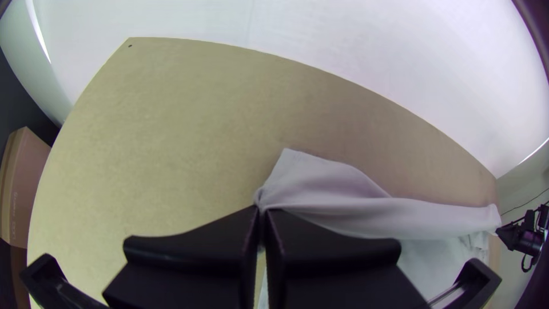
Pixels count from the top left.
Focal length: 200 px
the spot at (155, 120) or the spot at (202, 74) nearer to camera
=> the spot at (155, 120)
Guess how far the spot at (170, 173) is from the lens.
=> 164 mm
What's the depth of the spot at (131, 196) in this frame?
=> 148 mm
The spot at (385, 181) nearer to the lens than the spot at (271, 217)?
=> no
